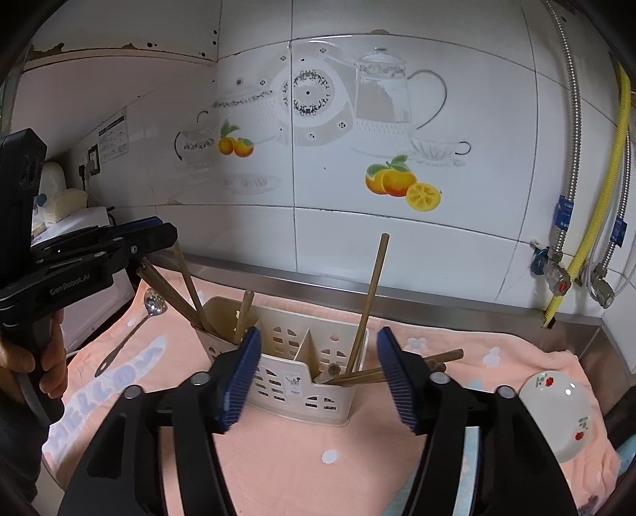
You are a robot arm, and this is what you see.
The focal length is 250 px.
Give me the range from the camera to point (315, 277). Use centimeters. approximately 38.5 centimetres
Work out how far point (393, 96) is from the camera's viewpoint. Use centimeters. approximately 22.7 centimetres
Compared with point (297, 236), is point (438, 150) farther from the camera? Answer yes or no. no
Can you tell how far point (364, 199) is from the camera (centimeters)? approximately 30.7 centimetres
